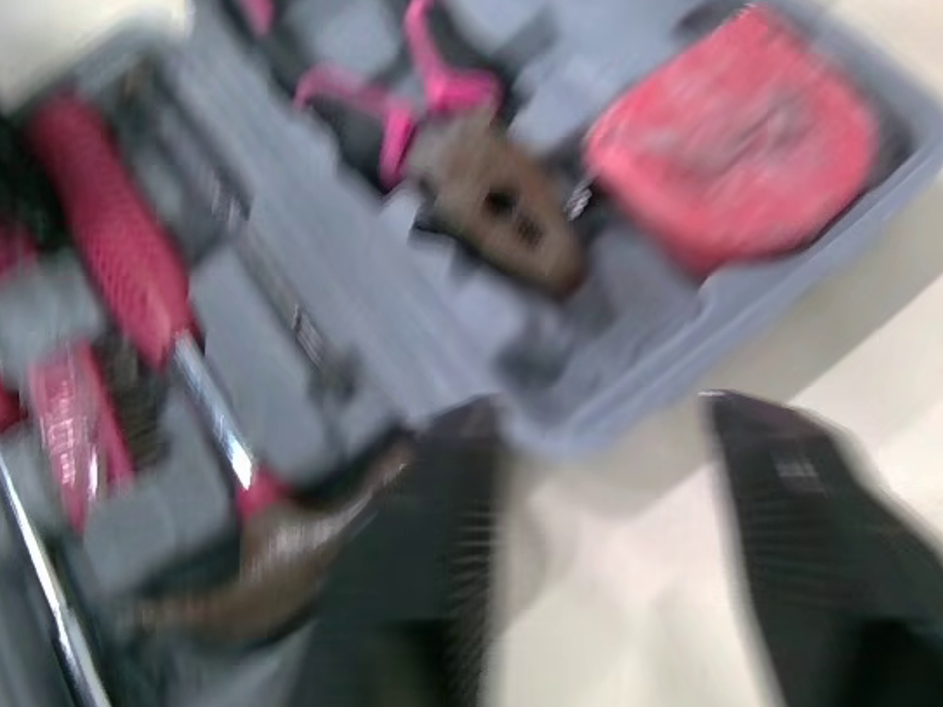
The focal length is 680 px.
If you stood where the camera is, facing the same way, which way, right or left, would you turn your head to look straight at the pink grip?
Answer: Left
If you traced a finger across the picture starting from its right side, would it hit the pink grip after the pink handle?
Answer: Yes
